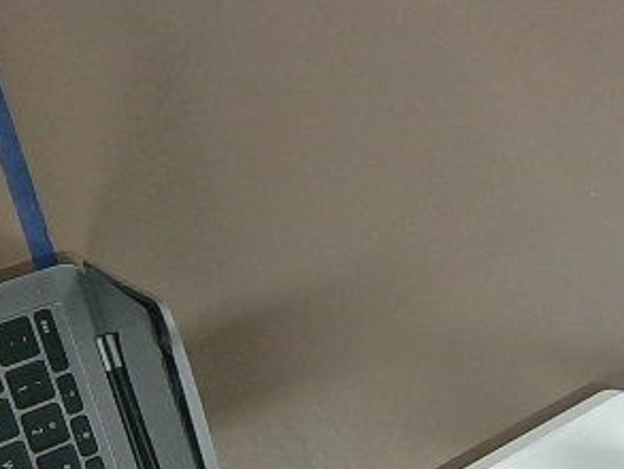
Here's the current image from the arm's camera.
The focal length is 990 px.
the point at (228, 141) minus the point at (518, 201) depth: -8 centimetres
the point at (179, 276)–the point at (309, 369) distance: 8 centimetres
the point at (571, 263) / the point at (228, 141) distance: 21 centimetres
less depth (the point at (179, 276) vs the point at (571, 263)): the point at (179, 276)
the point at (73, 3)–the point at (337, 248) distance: 16 centimetres
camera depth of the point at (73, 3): 43 centimetres
